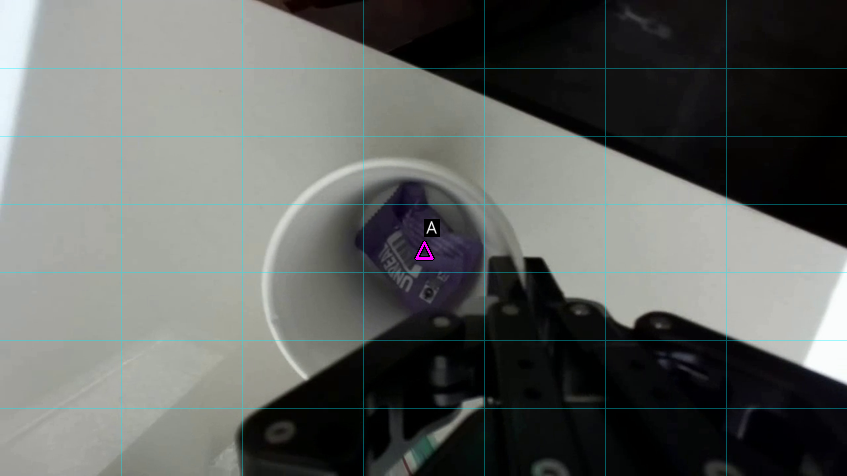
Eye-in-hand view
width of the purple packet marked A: 1.6 in
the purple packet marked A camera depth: 9.1 in
